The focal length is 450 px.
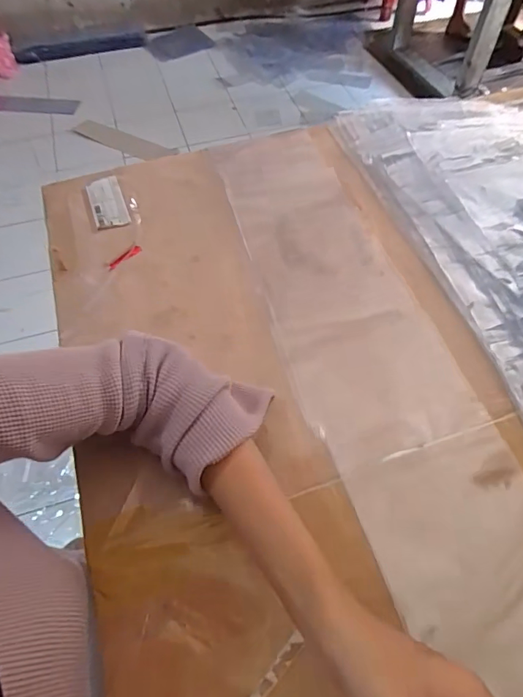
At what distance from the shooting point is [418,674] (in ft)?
0.721

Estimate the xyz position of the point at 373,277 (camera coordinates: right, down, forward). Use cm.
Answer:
(11.8, -7.5, 47.4)

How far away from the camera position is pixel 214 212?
0.530 metres

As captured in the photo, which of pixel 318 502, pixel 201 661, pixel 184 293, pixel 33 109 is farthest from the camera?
pixel 33 109

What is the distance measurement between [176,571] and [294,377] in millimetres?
184

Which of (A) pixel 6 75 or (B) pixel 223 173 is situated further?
(A) pixel 6 75

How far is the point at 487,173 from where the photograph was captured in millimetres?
537

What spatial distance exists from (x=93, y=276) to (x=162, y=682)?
0.371 metres

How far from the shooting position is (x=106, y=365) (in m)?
0.320

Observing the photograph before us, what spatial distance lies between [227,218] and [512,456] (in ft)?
1.235

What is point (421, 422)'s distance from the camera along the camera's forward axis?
15.13 inches

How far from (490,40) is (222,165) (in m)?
2.051

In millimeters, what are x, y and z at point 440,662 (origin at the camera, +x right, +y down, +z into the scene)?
(91, 159, 229)

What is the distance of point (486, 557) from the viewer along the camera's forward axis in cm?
32.5

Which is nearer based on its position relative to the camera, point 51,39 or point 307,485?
point 307,485

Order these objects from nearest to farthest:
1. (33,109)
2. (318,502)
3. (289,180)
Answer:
(318,502)
(289,180)
(33,109)

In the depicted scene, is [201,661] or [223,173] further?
[223,173]

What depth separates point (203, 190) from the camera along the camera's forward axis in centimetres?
54.9

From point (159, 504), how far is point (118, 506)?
0.031 metres

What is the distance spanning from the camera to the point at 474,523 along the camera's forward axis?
0.339 metres

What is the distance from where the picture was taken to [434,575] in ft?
1.045

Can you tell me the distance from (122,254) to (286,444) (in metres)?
0.281

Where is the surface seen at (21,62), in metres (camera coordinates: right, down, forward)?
(-1.185, -1.415, 2.229)
